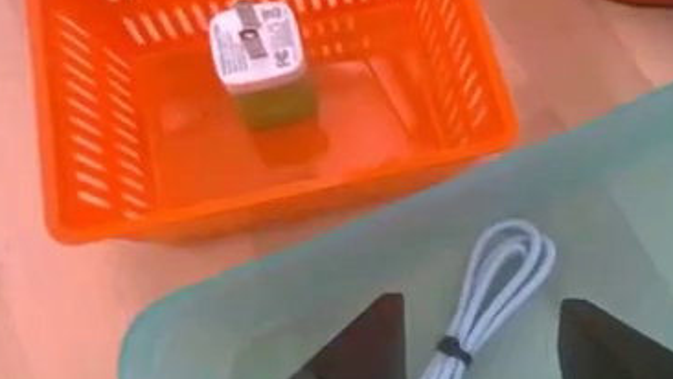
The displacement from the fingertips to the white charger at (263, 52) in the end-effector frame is 7 centimetres to the left, 4 centimetres up and 14 centimetres forward.
